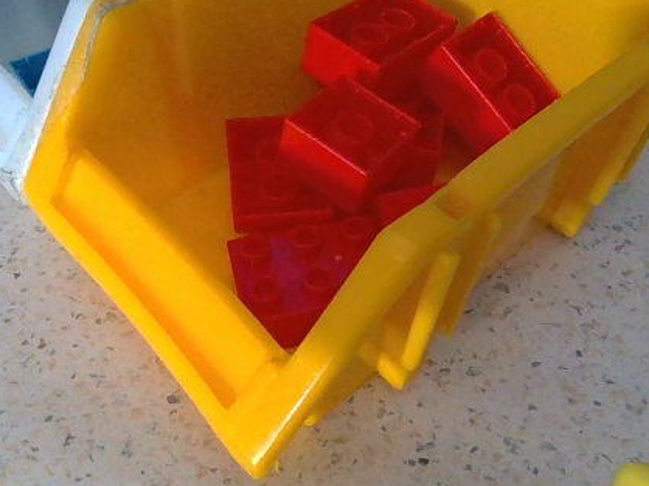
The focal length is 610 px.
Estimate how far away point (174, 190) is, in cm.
22.3
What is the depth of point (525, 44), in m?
0.216
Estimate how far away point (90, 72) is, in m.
0.173
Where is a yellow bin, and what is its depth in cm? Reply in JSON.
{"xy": [188, 48], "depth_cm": 19.1}
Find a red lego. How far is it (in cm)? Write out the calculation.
Position in the image: (482, 78)
Edges: (444, 114), (523, 51)
Apparent size = √((523 - 444)² + (114 - 51)²) = 101 px
Physical size ≈ 3.7 cm
Distance from the camera = focal length × physical size / apparent size = 610 × 3.7 / 101 = 22.3 cm
